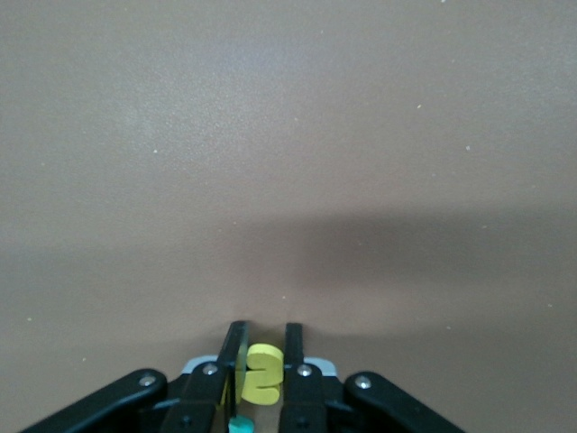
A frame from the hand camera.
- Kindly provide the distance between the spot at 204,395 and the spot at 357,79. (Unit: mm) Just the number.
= 129
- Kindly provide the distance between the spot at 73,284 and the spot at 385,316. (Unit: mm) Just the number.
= 145
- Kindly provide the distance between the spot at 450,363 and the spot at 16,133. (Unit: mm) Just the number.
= 221
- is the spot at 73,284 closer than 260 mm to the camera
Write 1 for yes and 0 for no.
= 1
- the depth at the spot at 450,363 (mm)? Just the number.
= 155
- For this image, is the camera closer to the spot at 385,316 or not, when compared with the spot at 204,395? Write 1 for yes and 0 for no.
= 0
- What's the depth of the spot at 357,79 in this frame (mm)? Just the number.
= 144
